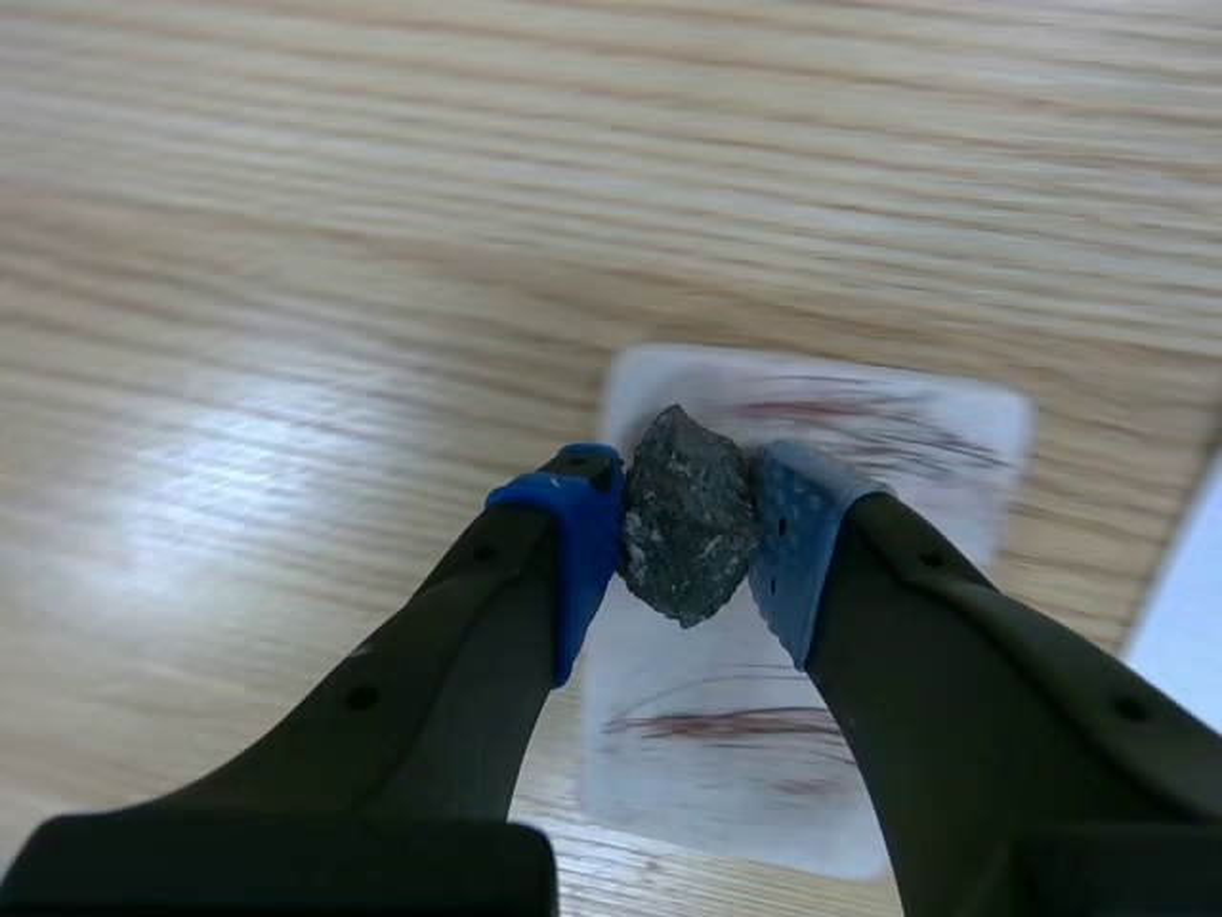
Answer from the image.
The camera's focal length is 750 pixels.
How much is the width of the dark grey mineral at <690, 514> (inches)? 1.0 inches.
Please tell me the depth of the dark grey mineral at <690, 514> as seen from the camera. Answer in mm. 128 millimetres.
